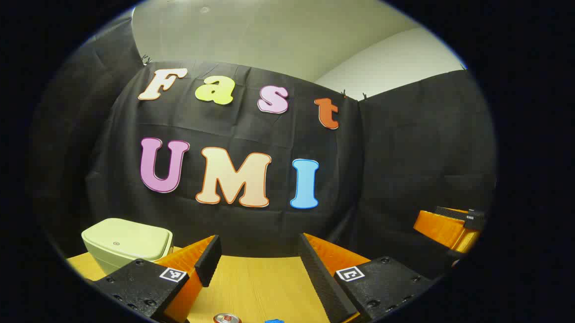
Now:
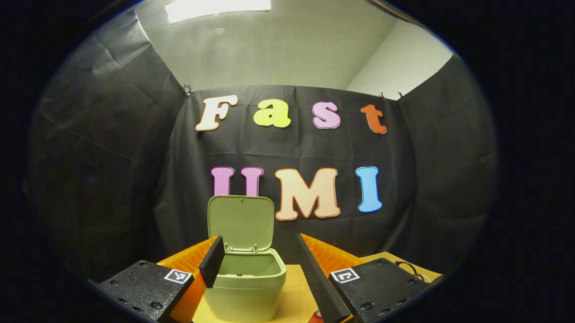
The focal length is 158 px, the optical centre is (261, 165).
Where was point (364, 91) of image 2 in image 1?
[327, 85]
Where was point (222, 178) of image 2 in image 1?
[150, 149]
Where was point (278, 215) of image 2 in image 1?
[198, 197]
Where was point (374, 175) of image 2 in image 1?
[313, 170]
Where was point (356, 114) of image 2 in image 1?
[307, 104]
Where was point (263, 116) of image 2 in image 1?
[205, 91]
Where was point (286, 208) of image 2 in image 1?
[208, 190]
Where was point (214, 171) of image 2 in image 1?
[143, 141]
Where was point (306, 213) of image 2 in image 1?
[229, 199]
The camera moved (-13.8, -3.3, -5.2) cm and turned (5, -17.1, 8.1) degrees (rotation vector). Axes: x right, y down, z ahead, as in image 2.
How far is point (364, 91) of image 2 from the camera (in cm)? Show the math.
In image 1: (327, 85)
Lens distortion: too large to triangulate
Depth by eye ≈ 142.1 cm
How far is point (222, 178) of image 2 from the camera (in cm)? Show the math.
In image 1: (150, 149)
Lens distortion: too large to triangulate
Depth by eye ≈ 84.7 cm
